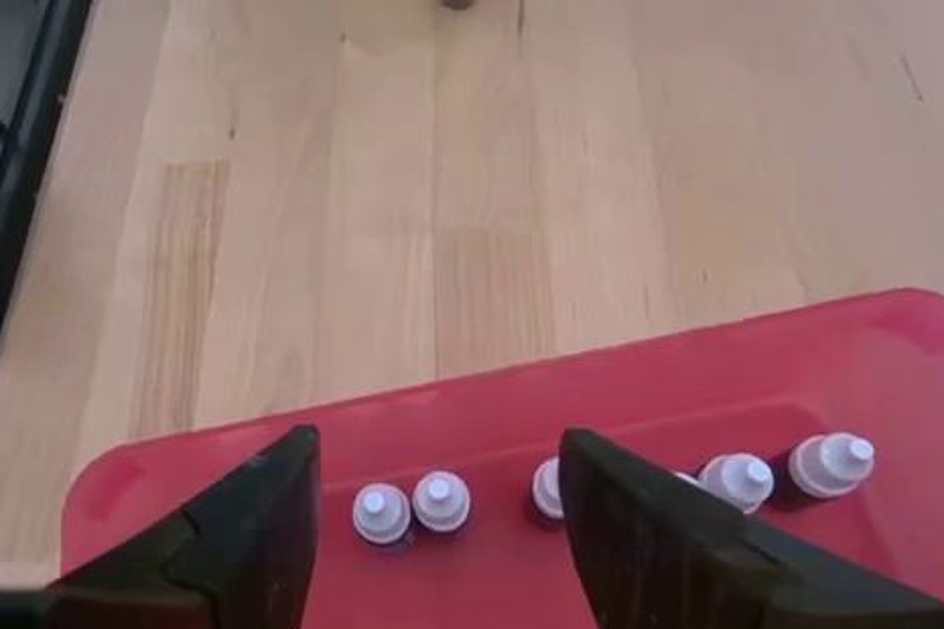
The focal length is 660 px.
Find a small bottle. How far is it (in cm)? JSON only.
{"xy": [829, 461], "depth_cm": 18.7}
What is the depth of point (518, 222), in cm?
27.7
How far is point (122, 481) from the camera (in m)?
0.190
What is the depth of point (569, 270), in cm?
26.6
